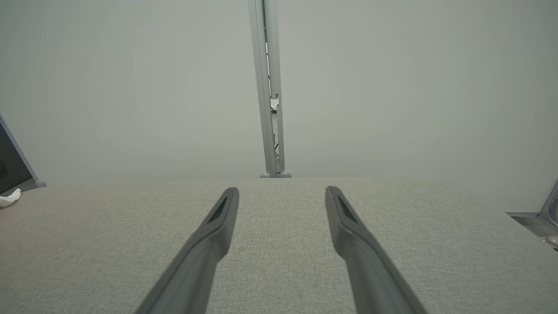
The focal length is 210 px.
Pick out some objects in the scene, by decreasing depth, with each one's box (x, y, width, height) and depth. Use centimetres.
grey metal post: [263, 0, 28, 177], 65.0 cm
grey metal post: [248, 0, 32, 177], 58.5 cm

